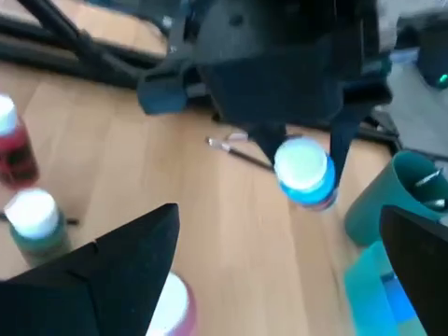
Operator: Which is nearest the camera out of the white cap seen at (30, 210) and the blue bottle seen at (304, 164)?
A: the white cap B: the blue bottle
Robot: B
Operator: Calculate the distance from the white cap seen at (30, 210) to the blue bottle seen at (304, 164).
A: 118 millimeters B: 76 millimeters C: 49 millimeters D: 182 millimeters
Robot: D
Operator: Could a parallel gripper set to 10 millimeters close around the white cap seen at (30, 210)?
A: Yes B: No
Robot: B
